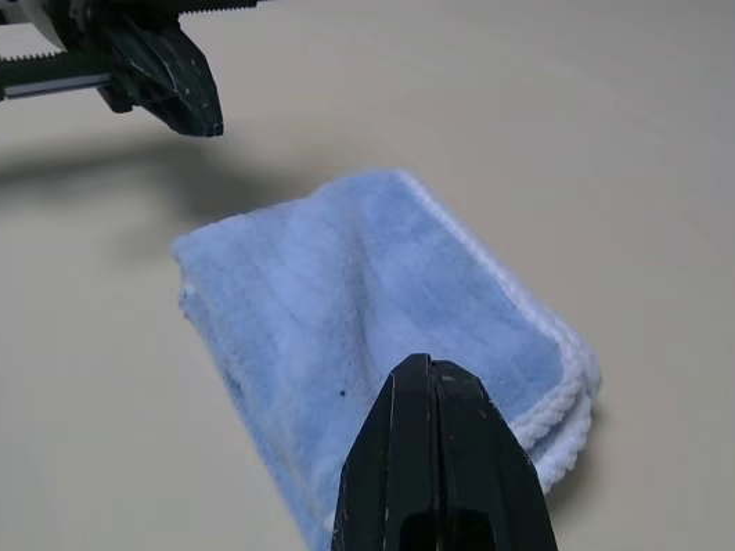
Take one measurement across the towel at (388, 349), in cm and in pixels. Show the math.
Actual span ≈ 12.4 cm
Edge pixels: (247, 425), (518, 281)
Span in pixels = √((518 − 247)² + (425 − 281)²) = 307 px
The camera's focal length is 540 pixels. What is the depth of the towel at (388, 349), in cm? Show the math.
Depth = focal length × actual span / span in pixels = 540 × 12.4 / 307 = 21.8 cm
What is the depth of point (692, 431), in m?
0.216
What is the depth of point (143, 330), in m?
0.245
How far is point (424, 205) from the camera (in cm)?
25.8
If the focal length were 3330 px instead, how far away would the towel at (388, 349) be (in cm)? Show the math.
Depth = focal length × actual span / span in pixels = 3330 × 12.4 / 307 = 134.5 cm
